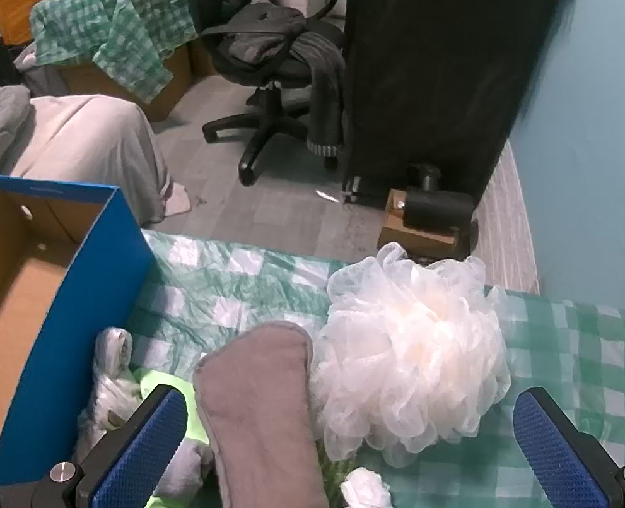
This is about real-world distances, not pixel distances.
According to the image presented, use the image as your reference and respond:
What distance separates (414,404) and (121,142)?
1169 mm

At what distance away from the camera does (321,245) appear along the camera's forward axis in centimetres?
128.0

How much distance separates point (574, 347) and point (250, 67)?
1107mm

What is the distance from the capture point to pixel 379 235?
1303 mm

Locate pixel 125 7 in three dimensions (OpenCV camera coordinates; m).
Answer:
(-0.744, -0.960, 1.157)

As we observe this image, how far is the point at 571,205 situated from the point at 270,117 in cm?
116.7

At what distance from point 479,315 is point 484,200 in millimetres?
1025

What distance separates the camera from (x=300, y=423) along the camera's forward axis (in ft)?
0.78

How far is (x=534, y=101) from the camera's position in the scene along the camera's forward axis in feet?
2.62

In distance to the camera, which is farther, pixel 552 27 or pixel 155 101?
pixel 155 101

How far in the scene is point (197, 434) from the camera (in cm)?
29.0

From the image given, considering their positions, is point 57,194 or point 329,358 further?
point 57,194

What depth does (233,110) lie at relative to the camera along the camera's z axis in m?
1.75

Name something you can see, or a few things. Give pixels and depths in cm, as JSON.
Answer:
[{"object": "white bath pouf", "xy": [411, 360], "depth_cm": 21.8}, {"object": "grey mitt", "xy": [266, 442], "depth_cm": 23.5}]

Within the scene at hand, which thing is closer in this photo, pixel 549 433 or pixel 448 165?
pixel 549 433

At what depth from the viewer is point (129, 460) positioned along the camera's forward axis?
0.07 metres

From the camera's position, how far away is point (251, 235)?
130.2 cm

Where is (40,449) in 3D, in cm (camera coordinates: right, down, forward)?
(-21.7, 14.4, 22.0)
